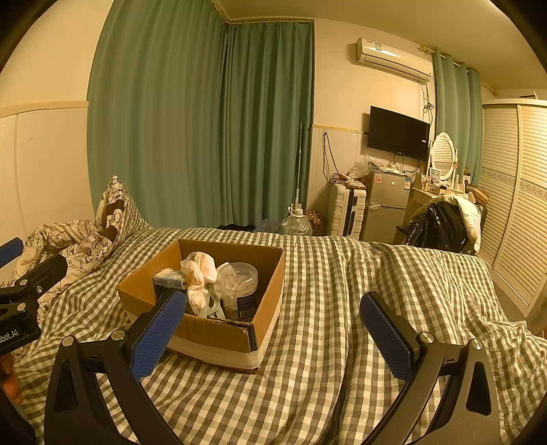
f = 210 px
Estimate depth: the checked bedspread @ x=325, y=342. [cm] approximately 28.7 cm
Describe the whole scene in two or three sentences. A bedroom with a bed covered in a black-and-white checked spread, with an open cardboard box of mixed items on it and black robot grippers in the foreground. Behind the bed are long green curtains, a suitcase, a small fridge and a wall-mounted TV with an air conditioner above it. A white louvred wardrobe and an oval mirror are on the right.
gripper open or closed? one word Open
Taking depth into account, what's the distance between the checked bedspread @ x=325, y=342 and the spot at pixel x=224, y=296, in cm? approximately 17.6 cm
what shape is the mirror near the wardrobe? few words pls Oval, upright
depth from camera for the spot at pixel x=198, y=322
[cm] approximately 20.5 cm
